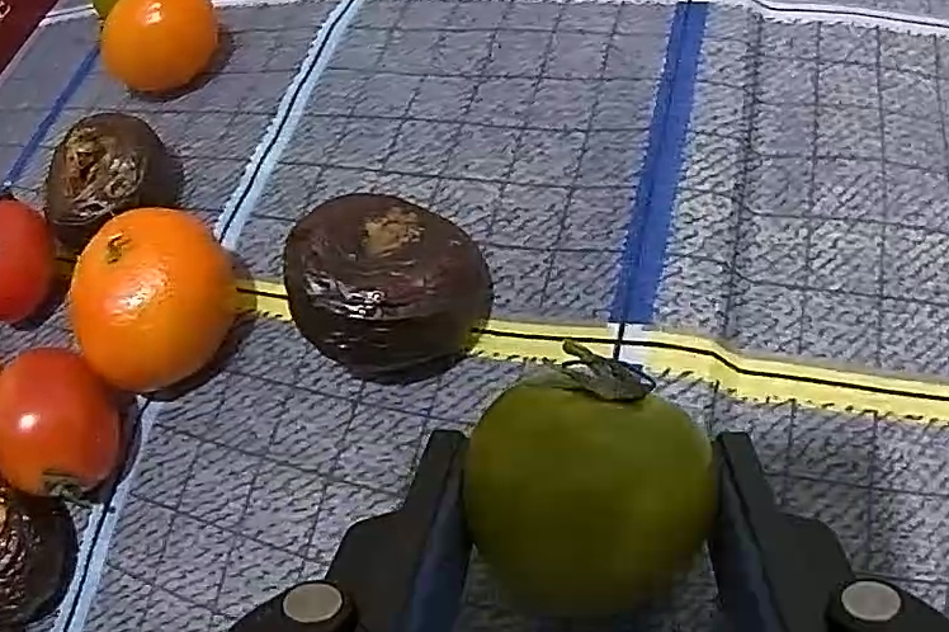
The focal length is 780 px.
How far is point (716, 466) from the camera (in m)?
0.106
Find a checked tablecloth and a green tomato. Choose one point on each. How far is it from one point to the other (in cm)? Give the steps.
Checked tablecloth: at (845, 107), depth ≈ 18.1 cm
Green tomato: at (586, 498), depth ≈ 9.8 cm
Offset in the image plane ≈ 9.2 cm
Depth offset = 18.1 − 9.8 = 8.3 cm
Straight-line distance = √(offset in the image plane² + depth offset²) = √(9.2² + 8.3²) = 12.4 cm
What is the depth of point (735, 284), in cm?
15.8
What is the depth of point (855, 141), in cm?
17.4
